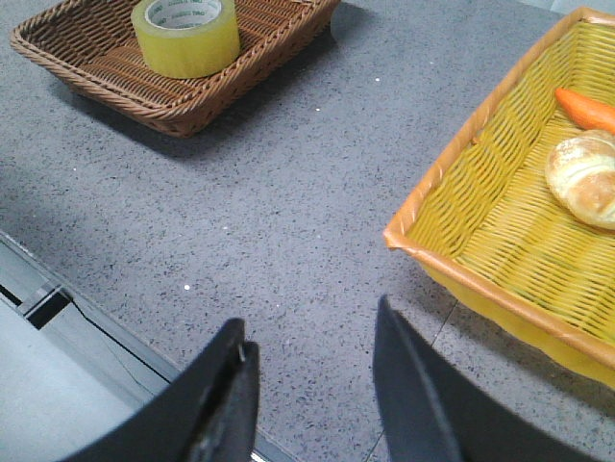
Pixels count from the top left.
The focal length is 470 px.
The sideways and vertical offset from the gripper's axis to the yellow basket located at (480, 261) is 0.13 meters right and 0.08 meters down.
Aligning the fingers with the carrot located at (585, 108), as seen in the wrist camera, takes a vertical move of 0.01 meters up.
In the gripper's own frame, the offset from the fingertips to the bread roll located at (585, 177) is 0.21 meters right, 0.03 meters down and 0.26 meters forward.
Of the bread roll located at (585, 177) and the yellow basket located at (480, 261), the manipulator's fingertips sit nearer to the yellow basket.
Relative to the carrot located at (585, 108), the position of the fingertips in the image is lower.
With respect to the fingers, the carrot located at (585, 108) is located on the right.
